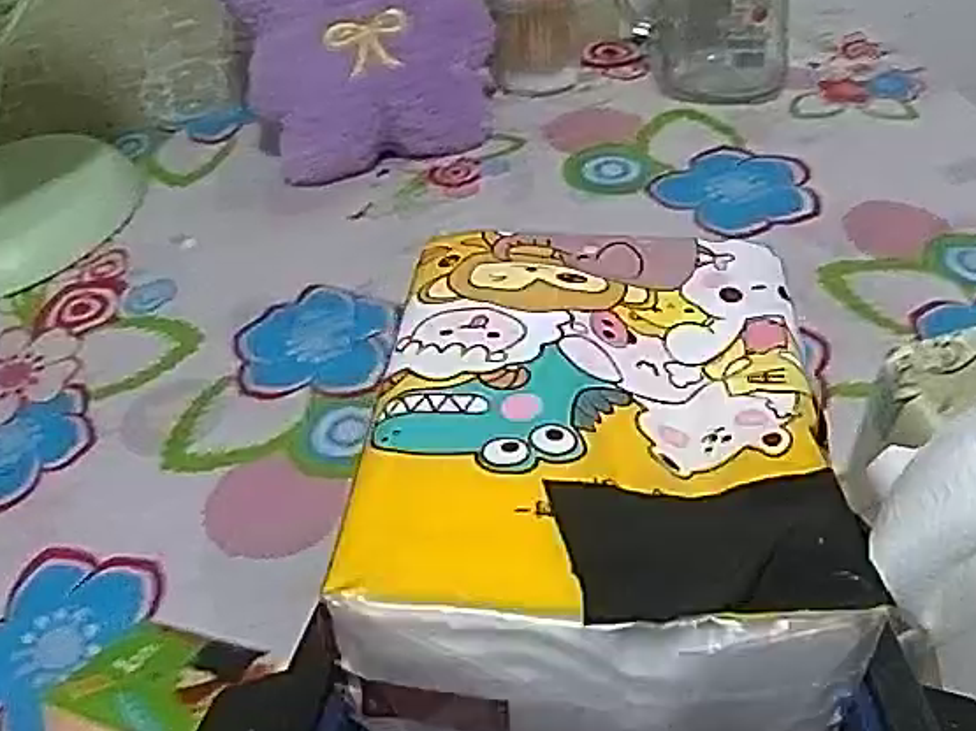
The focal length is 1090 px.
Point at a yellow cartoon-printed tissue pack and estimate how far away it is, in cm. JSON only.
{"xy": [604, 554], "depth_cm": 9.6}
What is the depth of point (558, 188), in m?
0.552
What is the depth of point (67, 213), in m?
0.535
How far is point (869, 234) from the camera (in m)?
0.500
